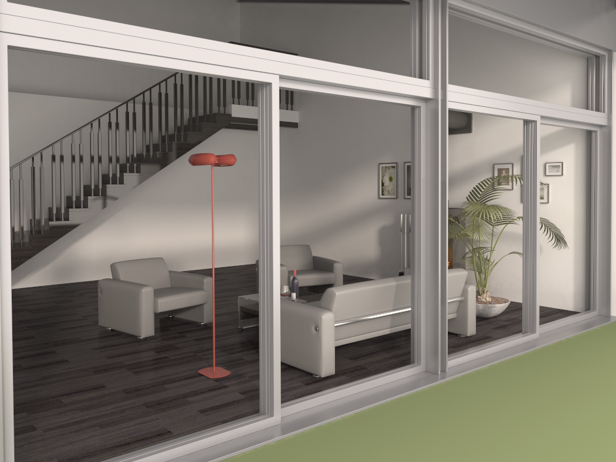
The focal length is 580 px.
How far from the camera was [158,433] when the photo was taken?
11.9ft

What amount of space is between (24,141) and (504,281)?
24.2 ft

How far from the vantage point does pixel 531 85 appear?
7.36 meters

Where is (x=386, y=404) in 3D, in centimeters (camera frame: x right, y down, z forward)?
(55, 121, 410)

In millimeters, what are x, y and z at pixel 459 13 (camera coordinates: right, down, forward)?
(1309, -1883, 4918)

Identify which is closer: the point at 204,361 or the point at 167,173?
the point at 204,361

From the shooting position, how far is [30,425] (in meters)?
3.75

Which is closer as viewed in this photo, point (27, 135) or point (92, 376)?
point (92, 376)

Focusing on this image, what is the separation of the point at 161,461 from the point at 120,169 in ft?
23.6

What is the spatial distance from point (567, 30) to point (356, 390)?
4.21 m

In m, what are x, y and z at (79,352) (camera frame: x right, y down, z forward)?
(-2.12, 1.12, 5.42)

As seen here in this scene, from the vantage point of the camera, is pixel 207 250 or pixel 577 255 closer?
pixel 577 255

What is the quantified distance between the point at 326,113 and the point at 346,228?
2.13 metres

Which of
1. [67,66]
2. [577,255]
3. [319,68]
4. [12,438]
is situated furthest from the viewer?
[67,66]

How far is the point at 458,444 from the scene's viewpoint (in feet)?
11.4

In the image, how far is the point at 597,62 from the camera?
6630 millimetres

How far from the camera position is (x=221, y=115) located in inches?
390

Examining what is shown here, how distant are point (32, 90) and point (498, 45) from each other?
299 inches

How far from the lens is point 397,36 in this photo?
9.01 m

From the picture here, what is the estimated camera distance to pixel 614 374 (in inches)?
186

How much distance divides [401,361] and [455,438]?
1540 millimetres

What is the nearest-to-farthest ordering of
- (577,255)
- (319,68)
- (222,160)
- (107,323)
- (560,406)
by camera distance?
(319,68)
(560,406)
(222,160)
(107,323)
(577,255)

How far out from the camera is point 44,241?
8.18 meters
